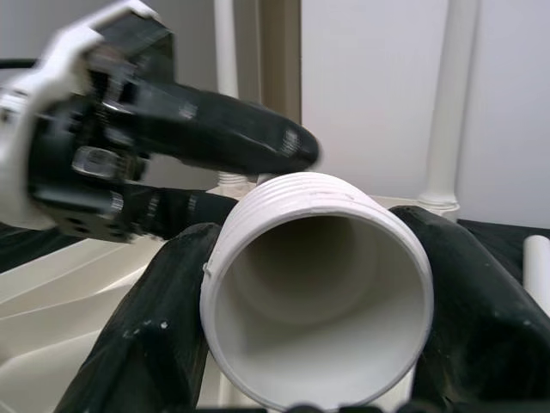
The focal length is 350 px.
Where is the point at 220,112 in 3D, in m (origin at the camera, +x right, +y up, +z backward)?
(-0.016, 0.026, -0.103)

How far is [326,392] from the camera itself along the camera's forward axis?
71 millimetres

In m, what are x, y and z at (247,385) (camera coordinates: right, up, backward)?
(-0.005, -0.036, -0.068)

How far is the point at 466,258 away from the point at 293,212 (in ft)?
0.11

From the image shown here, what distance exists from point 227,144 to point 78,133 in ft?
0.17

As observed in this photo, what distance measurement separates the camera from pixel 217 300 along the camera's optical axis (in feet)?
0.22

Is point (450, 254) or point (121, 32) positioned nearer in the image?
point (450, 254)

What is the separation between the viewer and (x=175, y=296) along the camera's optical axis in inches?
2.39

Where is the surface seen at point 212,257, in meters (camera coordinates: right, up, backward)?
(-0.012, -0.011, -0.066)

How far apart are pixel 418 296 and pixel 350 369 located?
0.02 meters

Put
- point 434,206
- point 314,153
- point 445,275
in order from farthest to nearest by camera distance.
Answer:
1. point 434,206
2. point 314,153
3. point 445,275

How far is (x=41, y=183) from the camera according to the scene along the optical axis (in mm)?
117

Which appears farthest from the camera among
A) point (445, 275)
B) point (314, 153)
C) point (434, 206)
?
point (434, 206)

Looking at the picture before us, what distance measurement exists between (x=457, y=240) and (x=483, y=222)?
533 millimetres

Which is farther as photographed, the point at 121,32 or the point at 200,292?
the point at 121,32

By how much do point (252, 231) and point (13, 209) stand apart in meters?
0.10

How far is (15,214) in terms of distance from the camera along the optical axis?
0.12m

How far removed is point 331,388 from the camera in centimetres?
7.2

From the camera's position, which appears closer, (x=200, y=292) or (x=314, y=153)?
(x=200, y=292)

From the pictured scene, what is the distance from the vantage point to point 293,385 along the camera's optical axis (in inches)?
2.84

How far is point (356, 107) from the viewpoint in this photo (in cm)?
59.0

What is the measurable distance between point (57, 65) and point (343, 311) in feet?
0.38

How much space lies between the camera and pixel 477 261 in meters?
0.06
